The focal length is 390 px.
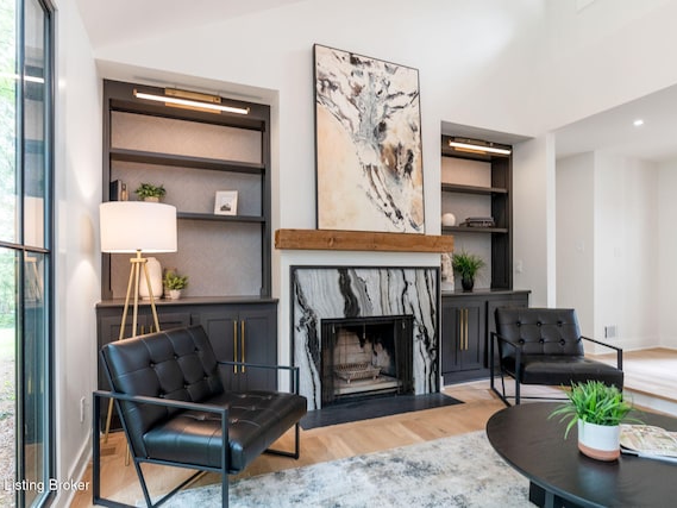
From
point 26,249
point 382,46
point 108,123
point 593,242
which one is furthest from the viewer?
point 593,242

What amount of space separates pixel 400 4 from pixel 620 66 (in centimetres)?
209

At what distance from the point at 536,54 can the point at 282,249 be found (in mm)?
3727

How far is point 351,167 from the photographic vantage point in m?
3.52

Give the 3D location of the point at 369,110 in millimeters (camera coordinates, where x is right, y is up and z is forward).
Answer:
(284, 1323, 3624)

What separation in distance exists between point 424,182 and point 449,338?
159 centimetres

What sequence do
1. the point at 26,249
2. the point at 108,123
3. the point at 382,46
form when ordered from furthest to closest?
the point at 382,46, the point at 108,123, the point at 26,249

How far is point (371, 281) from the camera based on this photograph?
3.57 meters

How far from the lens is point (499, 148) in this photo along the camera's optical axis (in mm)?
4626

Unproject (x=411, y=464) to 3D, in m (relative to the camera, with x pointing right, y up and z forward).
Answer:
(0.44, -1.27, 2.38)

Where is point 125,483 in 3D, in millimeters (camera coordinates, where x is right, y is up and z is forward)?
(-1175, -1267, 2171)

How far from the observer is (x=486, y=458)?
245 centimetres

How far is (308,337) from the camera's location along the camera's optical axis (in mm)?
3323

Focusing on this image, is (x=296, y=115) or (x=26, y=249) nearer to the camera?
(x=26, y=249)

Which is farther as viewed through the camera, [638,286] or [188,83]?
[638,286]

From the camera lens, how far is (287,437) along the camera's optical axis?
2.81 m

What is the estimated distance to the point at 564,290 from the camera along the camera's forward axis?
547 centimetres

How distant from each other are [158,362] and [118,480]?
0.72 metres

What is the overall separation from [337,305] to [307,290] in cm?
30

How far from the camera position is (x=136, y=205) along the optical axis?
2.33 meters

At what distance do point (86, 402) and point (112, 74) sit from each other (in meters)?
2.37

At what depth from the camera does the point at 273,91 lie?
332cm

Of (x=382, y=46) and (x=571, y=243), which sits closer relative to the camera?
(x=382, y=46)
